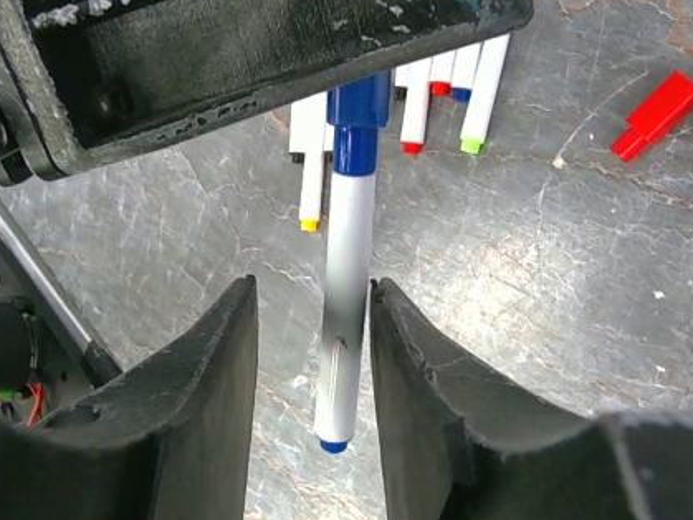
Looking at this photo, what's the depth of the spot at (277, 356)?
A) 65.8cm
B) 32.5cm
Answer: B
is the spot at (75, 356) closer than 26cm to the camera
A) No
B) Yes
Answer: A
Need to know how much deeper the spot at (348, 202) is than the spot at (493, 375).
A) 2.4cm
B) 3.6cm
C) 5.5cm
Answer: B
